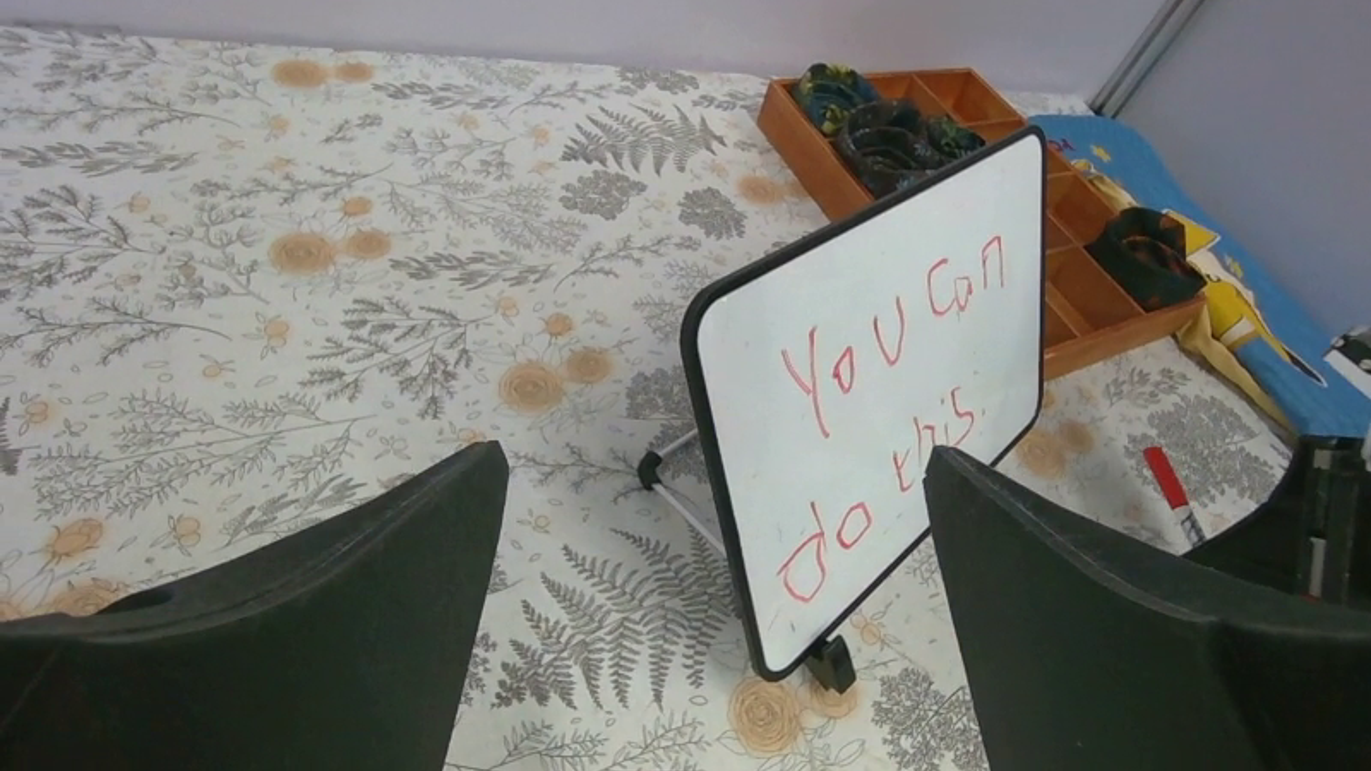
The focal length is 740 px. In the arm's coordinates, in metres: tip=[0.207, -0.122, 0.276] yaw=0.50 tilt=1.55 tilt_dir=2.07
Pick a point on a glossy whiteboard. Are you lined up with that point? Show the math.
Glossy whiteboard: at (861, 345)
Spot straight below the gripper: (601, 749)
Gap right in the image ≈ 0.093 m
Gap up in the image ≈ 0.151 m
Image right, in the arm's axes = (cos(yaw), sin(yaw)) = (cos(0.50), sin(0.50)) = (0.878, 0.479)
Image up, in the arm's axes = (-sin(yaw), cos(yaw)) = (-0.479, 0.878)
Move = gap right × image right + gap up × image up = 0.093 × (0.878, 0.479) + 0.151 × (-0.479, 0.878) = (0.009, 0.177) m
Goal = tip + move = (0.207, -0.122) + (0.009, 0.177) = (0.216, 0.055) m
Distance to move = √(0.009² + 0.177²) = 0.177 m
Lined up (within 0.02 m)? 0.177 ≥ 0.02, so no
